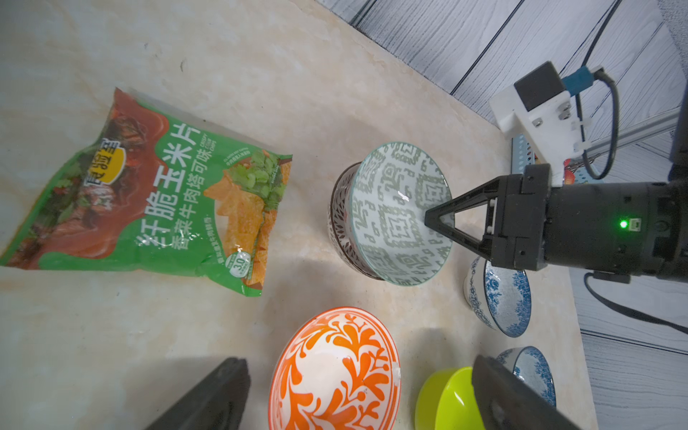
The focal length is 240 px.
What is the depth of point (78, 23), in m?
0.190
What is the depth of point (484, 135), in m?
0.511
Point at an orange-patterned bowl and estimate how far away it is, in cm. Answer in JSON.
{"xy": [338, 372], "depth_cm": 22.8}
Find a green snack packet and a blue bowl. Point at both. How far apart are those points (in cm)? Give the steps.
Green snack packet: pixel (163, 200), depth ≈ 16.4 cm
Blue bowl: pixel (495, 287), depth ≈ 37.7 cm
Difference in the image plane ≈ 37.1 cm
Depth difference = 37.7 − 16.4 = 21.3 cm
Straight-line distance = √(difference in the image plane² + depth difference²) = √(37.1² + 21.3²) = 42.8 cm
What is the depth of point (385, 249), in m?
0.243
